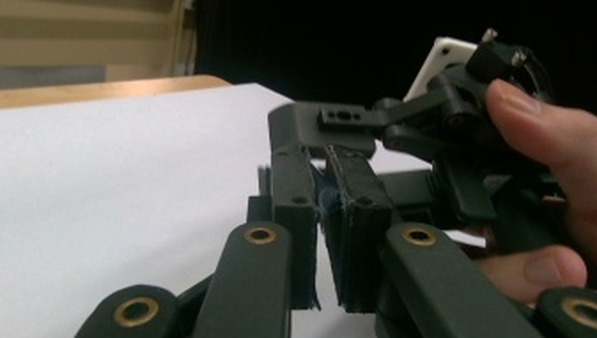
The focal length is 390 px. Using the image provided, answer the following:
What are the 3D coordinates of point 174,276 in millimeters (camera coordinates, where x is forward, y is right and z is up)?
(225, -74, -65)

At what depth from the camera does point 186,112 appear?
0.452 metres

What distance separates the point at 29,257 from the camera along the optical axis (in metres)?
0.208

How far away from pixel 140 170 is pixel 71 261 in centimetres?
11.4

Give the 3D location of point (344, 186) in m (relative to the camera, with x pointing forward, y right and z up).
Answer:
(0.088, 0.010, -0.004)

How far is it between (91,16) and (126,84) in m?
1.192

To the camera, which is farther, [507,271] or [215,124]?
[215,124]

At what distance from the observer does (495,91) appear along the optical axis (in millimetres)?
147

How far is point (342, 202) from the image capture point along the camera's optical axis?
8.5cm

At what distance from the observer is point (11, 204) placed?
240 millimetres

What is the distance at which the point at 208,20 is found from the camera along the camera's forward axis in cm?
143.8

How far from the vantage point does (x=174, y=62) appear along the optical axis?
183.1cm

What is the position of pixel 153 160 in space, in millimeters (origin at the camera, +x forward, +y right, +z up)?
(337, -130, 8)

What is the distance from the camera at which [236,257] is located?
0.219 ft

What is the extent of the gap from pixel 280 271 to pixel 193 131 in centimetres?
36.7

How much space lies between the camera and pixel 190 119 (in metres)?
0.437

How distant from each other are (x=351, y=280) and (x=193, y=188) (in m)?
0.251

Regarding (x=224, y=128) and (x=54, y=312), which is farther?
(x=224, y=128)

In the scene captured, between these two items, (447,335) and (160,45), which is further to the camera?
(160,45)

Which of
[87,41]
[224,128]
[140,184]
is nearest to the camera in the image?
[140,184]

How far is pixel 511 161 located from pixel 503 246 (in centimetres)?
3.6

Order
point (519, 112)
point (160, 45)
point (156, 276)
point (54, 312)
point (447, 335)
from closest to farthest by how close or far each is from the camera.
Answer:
1. point (447, 335)
2. point (519, 112)
3. point (54, 312)
4. point (156, 276)
5. point (160, 45)

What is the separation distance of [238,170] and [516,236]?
246 mm
